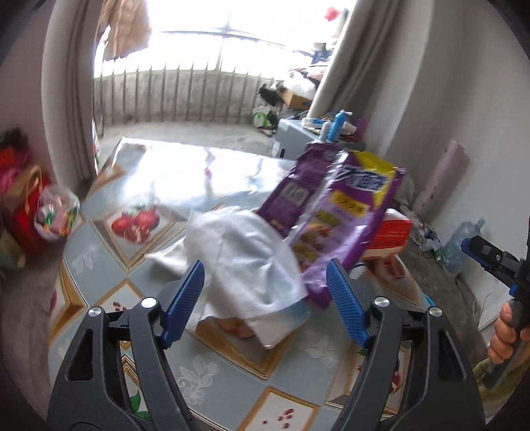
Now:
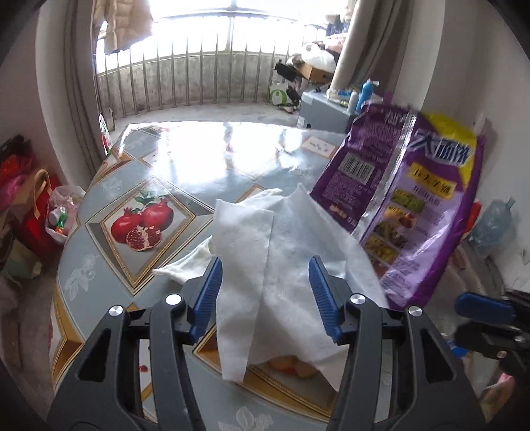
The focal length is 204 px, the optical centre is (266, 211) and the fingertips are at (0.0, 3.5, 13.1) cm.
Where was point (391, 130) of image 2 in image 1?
[326, 164]
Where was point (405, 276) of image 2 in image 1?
[321, 271]
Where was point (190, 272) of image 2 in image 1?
[169, 259]
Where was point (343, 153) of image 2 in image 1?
[285, 182]
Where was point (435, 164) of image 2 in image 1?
[354, 191]
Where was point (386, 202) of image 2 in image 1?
[311, 218]
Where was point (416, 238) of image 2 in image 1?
[332, 245]
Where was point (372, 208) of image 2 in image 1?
[300, 222]
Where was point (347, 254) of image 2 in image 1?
[279, 254]
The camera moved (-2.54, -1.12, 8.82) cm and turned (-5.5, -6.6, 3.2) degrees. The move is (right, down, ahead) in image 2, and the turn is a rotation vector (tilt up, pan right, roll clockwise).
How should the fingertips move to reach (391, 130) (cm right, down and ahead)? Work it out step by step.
Same point in image 1: (326, 164)
Lens distortion: too large to triangulate
Depth by eye ~ 18.7 cm
Right of the camera ~ 14.3 cm
Down from the camera ~ -9.2 cm
From the fingertips = (right, down, depth) - fingertips = (14.3, -9.2, 18.7) - (0.0, 3.5, 13.1) = (14.3, -12.7, 5.6) cm
Is that point where the fingertips would close? no
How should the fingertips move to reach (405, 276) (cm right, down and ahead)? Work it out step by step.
Same point in image 1: (321, 271)
Lens distortion: too large to triangulate
Depth by eye ~ 14.4 cm
Right of the camera ~ 12.4 cm
Down from the camera ~ 5.8 cm
From the fingertips = (right, down, depth) - fingertips = (12.4, 5.8, 14.4) - (0.0, 3.5, 13.1) = (12.4, 2.3, 1.3) cm
Is that point where the fingertips would close? no
